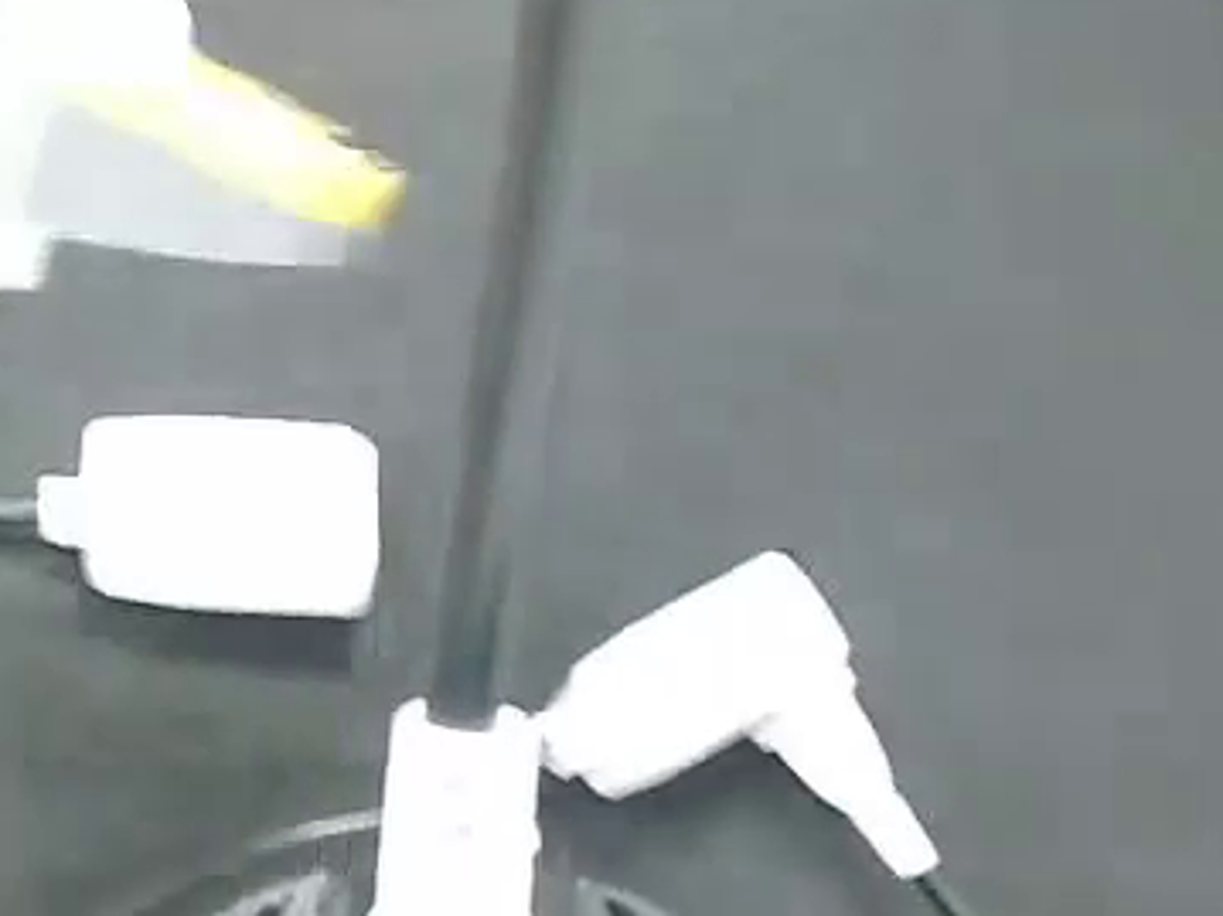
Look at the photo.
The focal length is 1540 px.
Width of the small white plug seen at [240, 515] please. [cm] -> 3.4
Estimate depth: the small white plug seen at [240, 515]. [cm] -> 26.7
